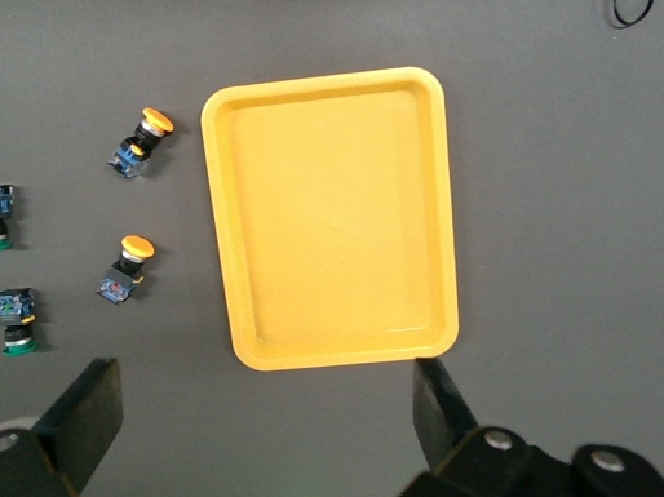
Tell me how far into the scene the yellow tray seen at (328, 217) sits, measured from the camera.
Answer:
593mm.
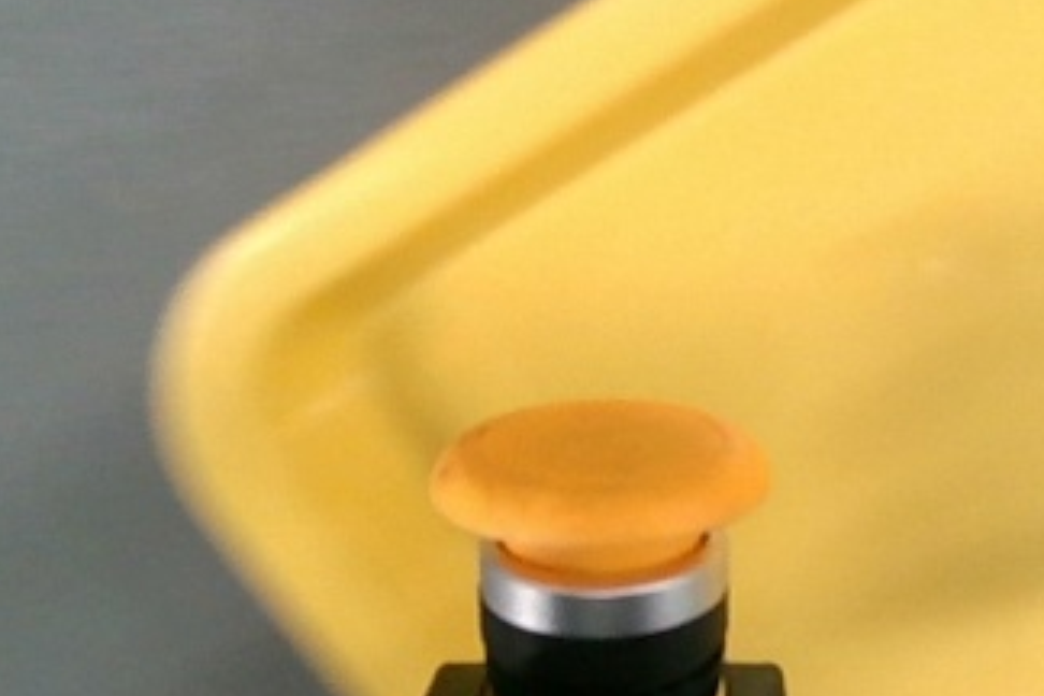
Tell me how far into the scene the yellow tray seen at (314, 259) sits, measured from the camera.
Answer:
202mm.
